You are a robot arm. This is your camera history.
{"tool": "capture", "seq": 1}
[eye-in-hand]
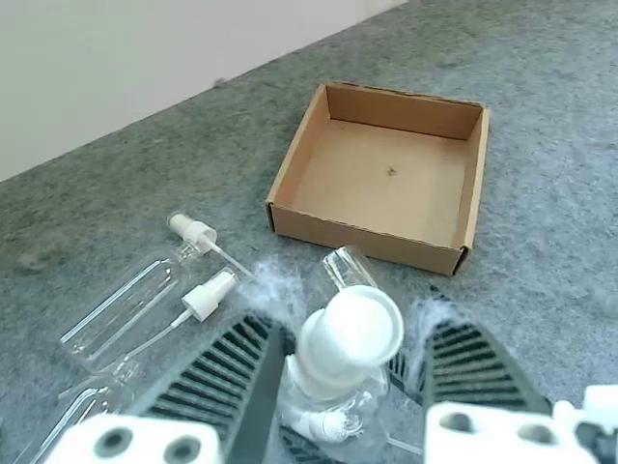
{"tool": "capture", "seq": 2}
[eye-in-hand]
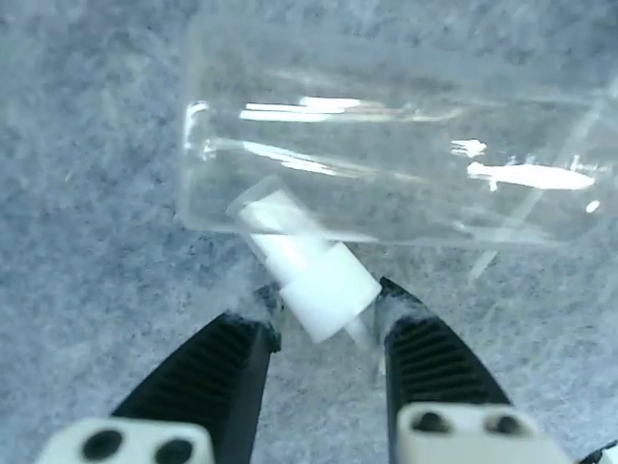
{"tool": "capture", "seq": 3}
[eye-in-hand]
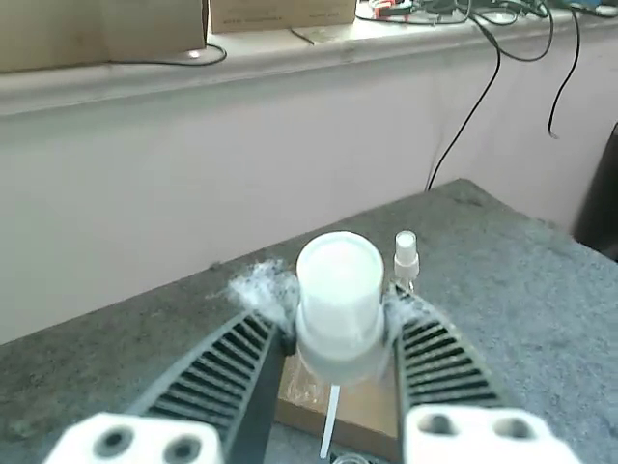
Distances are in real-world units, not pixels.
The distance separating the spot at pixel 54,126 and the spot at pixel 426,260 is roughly 0.46 meters.
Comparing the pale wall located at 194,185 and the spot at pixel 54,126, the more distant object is the pale wall located at 194,185.
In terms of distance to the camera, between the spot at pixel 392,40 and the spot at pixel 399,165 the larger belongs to the spot at pixel 399,165.
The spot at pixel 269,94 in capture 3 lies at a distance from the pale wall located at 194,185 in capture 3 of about 0.13 meters.
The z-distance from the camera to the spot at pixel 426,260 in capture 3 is 0.59 meters.
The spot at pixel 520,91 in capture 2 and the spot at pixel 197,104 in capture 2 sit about 0.08 meters from each other.
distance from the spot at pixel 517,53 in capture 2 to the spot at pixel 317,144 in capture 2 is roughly 0.05 meters
